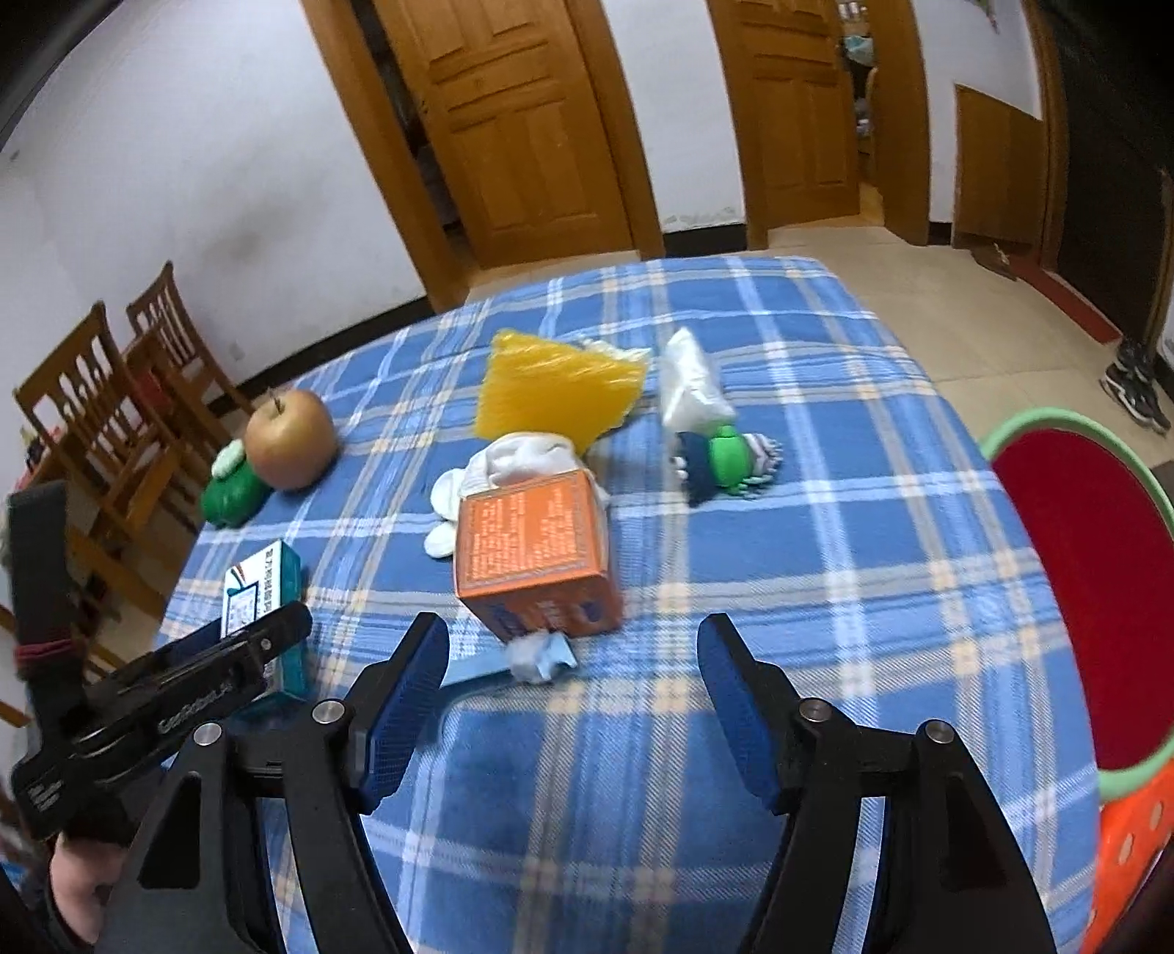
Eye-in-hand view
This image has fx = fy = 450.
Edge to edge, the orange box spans 51 millimetres.
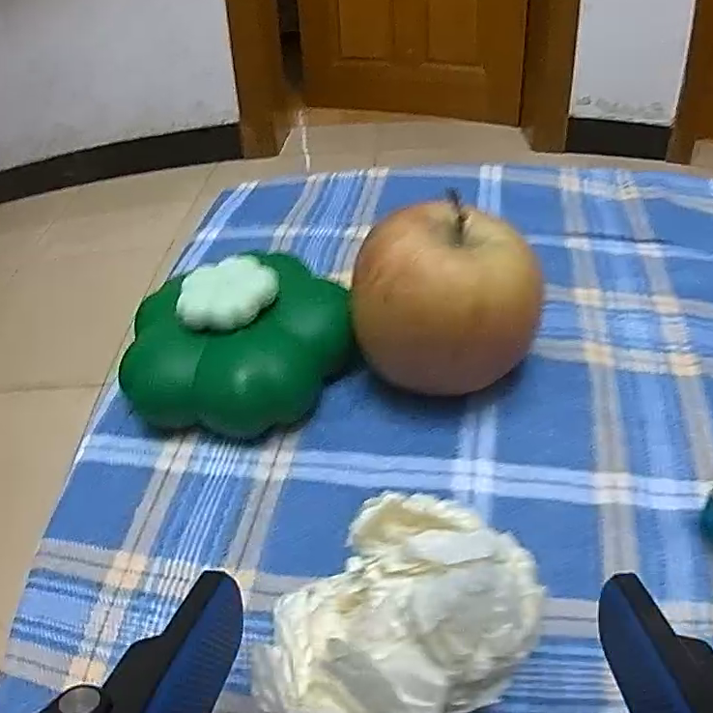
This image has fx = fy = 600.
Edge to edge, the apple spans 66 millimetres.
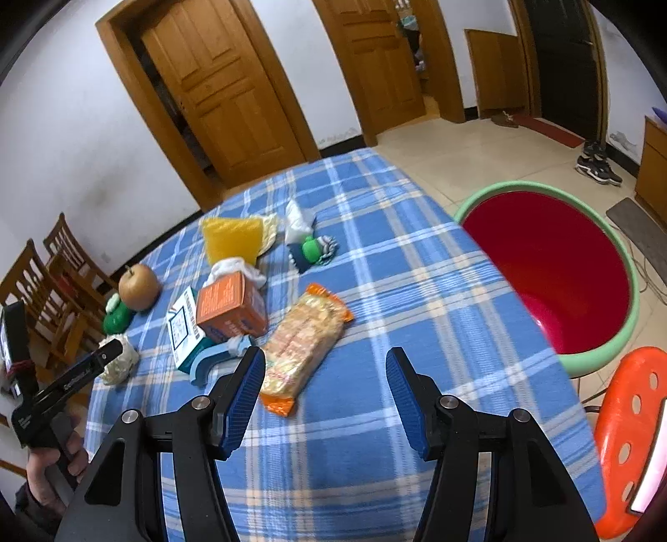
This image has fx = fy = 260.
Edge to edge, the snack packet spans 42 millimetres.
